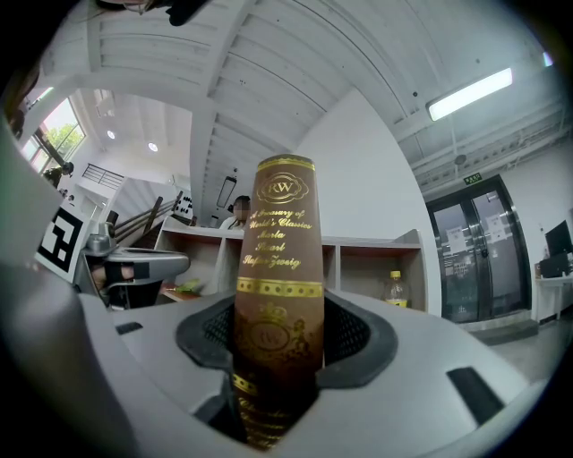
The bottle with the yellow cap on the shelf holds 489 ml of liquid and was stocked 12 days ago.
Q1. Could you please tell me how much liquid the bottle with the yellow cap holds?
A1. The bottle with the yellow cap holds 489 ml of liquid.

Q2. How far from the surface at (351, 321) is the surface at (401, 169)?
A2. Just about 72.2 cm.

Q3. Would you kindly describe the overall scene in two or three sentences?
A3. This is a wide, fisheye view of a bright indoor room with white walls and a sloping white ceiling, seen from a gripper. A brown object with decorative printing stands upright between the gripper's dark jaws, with white shelving behind it. There are dark-framed glass doors on the right, and a person is partly visible behind the shelving.

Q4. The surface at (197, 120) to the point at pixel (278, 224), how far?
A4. The distance is about 202.3 cm.

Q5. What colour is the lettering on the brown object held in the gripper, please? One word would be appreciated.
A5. Gold

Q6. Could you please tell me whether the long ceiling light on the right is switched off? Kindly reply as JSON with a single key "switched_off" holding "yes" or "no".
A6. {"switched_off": "no"}

